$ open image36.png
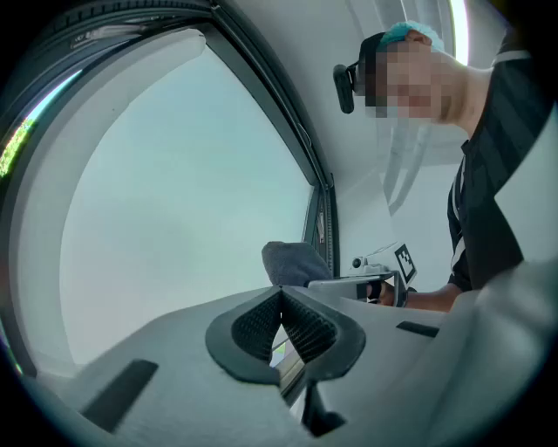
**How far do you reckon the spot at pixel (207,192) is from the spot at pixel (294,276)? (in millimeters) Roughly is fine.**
~233 millimeters.

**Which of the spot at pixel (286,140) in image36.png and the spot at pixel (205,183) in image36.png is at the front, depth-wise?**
The spot at pixel (205,183) in image36.png.

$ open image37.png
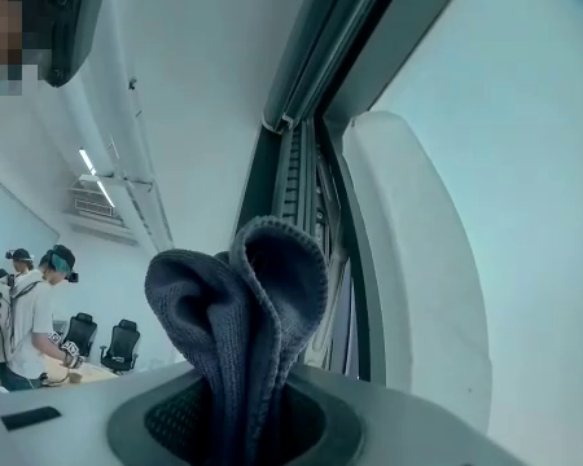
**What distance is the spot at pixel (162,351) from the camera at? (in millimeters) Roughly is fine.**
~2270 millimeters.

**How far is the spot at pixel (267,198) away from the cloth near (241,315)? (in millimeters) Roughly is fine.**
~165 millimeters.

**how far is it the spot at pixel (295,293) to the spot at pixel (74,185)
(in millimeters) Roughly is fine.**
~4358 millimeters.

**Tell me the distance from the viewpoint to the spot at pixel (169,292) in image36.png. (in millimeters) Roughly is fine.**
~183 millimeters.

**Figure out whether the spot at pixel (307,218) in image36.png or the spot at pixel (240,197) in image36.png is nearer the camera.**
The spot at pixel (240,197) in image36.png.

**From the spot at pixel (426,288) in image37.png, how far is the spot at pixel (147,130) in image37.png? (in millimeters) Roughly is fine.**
~562 millimeters.

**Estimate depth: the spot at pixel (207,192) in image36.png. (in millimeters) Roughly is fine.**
~252 millimeters.

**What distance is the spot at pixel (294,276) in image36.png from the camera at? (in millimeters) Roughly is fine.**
~151 millimeters.

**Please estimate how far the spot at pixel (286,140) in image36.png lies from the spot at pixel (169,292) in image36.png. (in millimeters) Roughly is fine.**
~583 millimeters.

